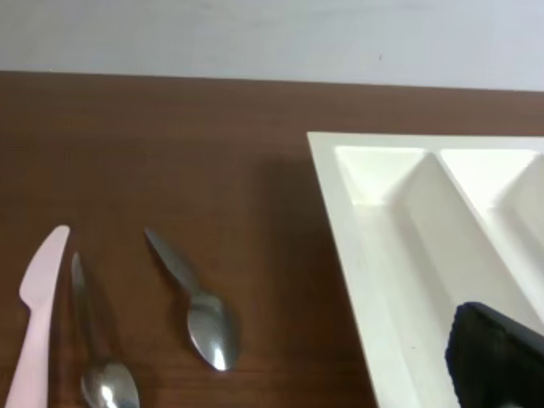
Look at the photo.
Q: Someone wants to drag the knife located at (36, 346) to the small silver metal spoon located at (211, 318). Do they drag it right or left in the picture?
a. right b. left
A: a
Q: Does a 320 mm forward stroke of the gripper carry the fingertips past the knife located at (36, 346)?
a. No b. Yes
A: b
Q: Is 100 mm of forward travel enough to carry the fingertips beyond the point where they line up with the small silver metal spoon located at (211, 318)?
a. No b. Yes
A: a
